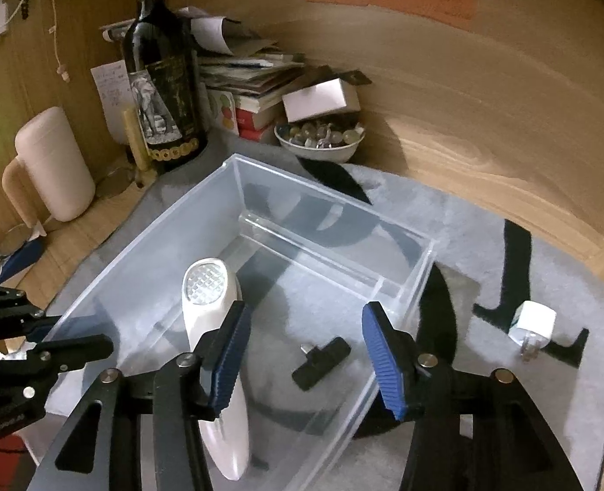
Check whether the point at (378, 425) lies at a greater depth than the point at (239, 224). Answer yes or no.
no

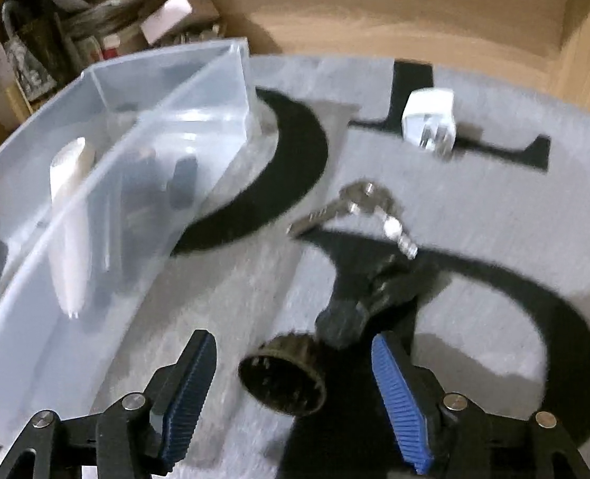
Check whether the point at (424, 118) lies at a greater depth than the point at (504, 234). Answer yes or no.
yes

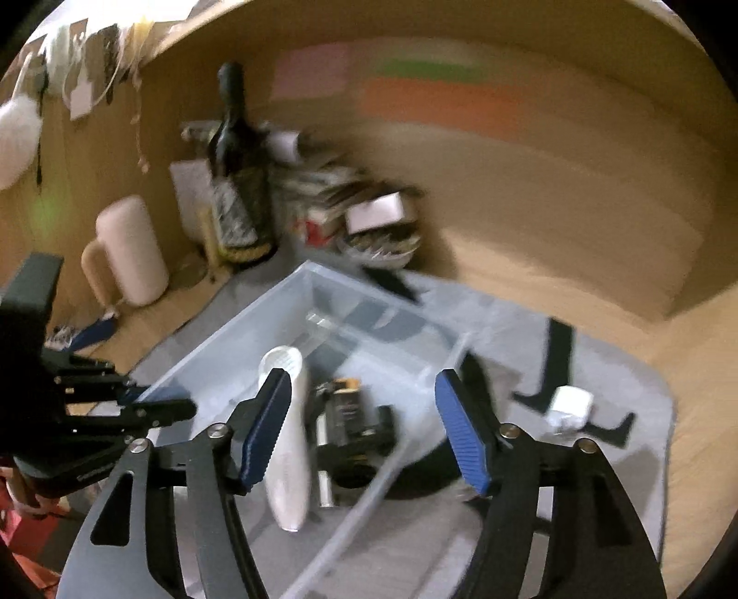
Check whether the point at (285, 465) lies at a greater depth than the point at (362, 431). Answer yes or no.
no

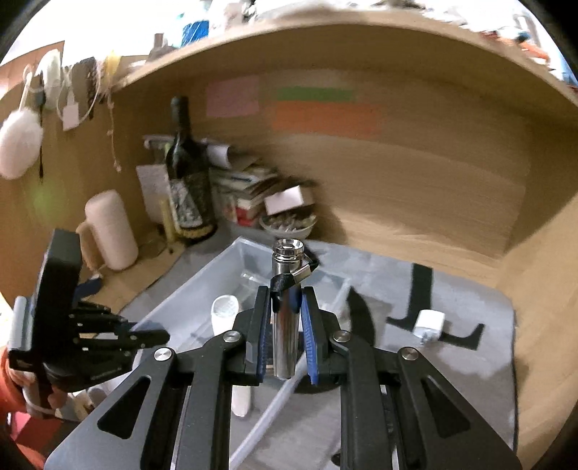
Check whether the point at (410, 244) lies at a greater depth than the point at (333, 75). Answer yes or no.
yes

